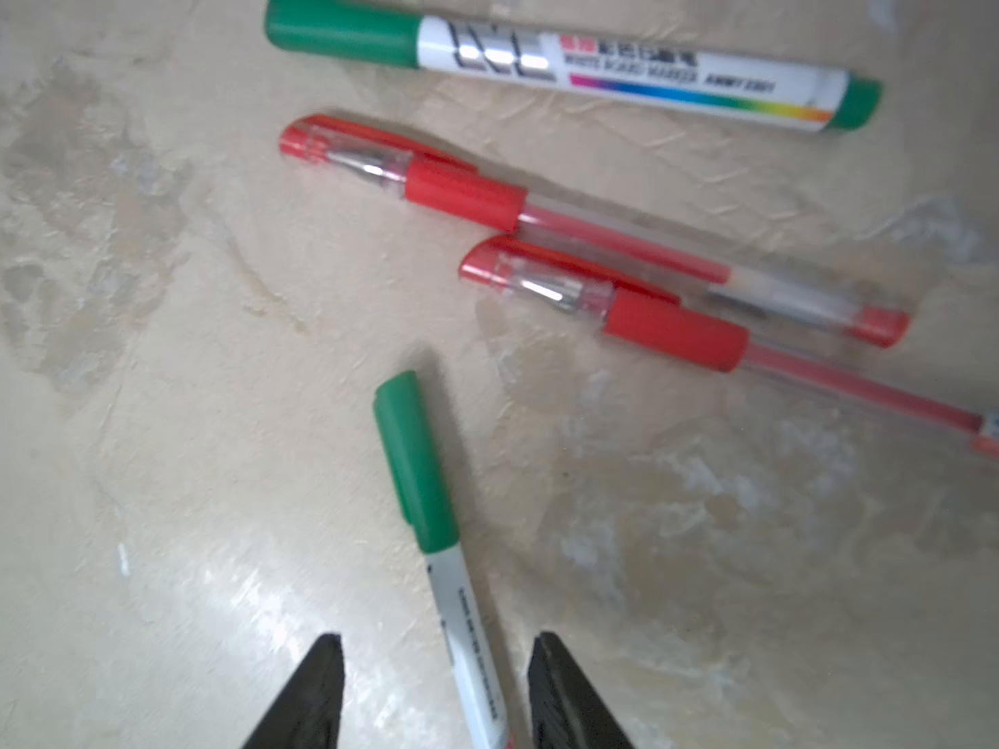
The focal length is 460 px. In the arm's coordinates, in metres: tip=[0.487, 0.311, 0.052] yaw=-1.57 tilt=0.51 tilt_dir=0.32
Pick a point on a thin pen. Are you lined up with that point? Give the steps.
Thin pen: pixel (470, 638)
Going straight down, the gripper lands at: (448, 617)
Error right in the image: about 0.005 m
Error up in the image: about -0.005 m
Image right, in the arm's axes = (cos(yaw), sin(yaw)) = (cos(-1.57), sin(-1.57)) = (0.001, -1.000)
Image up, in the arm's axes = (-sin(yaw), cos(yaw)) = (1.000, 0.001)
Move = error right * image right + error up * image up = 0.005 * (0.001, -1.000) + (-0.005) * (1.000, 0.001) = (-0.005, -0.005) m
Goal = tip + move = (0.487, 0.311) + (-0.005, -0.005) = (0.482, 0.306) m
Length of the move = sqrt((-0.005)^2 + (-0.005)^2) = 0.007 m
Lined up (within 0.02 m)? 0.007 < 0.02, so yes
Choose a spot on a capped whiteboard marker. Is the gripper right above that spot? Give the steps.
Capped whiteboard marker: pixel (605, 67)
Going straight down, the gripper lands at: (448, 617)
Error right in the image: about 0.037 m
Error up in the image: about 0.121 m
Image right, in the arm's axes = (cos(yaw), sin(yaw)) = (cos(-1.57), sin(-1.57)) = (0.001, -1.000)
Image up, in the arm's axes = (-sin(yaw), cos(yaw)) = (1.000, 0.001)
Move = error right * image right + error up * image up = 0.037 * (0.001, -1.000) + 0.121 * (1.000, 0.001) = (0.121, -0.037) m
Goal = tip + move = (0.487, 0.311) + (0.121, -0.037) = (0.608, 0.274) m
Length of the move = sqrt(0.121^2 + (-0.037)^2) = 0.127 m
Lined up (within 0.02 m)? 0.127 >= 0.02, so no
